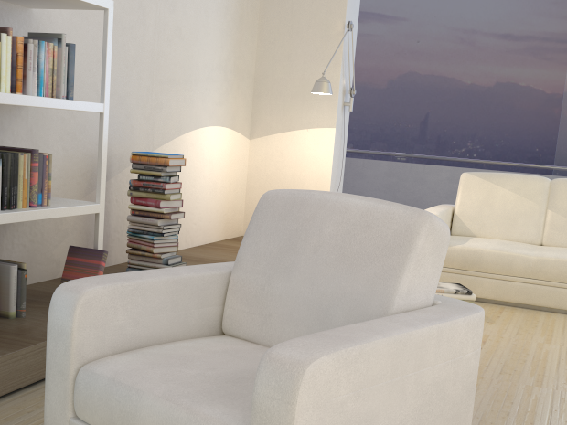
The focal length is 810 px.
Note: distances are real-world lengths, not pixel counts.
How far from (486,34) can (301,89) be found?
8419 millimetres

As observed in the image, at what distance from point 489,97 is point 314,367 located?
13.1 meters

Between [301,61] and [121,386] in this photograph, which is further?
[301,61]

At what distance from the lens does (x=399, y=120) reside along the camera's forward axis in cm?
1357

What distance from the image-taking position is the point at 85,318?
2182mm

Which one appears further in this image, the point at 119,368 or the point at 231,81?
the point at 231,81

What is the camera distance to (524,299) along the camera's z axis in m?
5.37

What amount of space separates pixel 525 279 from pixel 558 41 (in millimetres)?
10154

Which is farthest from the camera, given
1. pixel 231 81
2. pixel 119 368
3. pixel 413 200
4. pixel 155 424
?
pixel 413 200

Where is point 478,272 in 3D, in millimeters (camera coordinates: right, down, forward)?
(1306, 406, 5464)

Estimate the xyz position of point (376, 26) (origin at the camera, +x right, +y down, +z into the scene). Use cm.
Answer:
(148, -297, 1324)

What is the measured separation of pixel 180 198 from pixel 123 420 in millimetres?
2672

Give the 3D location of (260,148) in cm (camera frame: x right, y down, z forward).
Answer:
(-19, -51, 656)

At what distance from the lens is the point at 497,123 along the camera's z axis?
14.2m

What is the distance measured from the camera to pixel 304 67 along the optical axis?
6392 millimetres

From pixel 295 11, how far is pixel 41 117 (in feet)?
9.46

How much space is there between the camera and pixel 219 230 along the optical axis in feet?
20.4

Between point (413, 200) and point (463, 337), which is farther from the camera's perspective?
point (413, 200)

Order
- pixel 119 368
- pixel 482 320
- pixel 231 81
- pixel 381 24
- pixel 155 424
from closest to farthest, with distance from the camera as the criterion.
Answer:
1. pixel 155 424
2. pixel 119 368
3. pixel 482 320
4. pixel 231 81
5. pixel 381 24

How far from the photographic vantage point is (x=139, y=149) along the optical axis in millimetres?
4978

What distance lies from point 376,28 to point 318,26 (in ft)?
23.5

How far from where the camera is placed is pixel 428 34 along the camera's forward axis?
13563mm

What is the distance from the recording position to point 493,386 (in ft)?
11.7
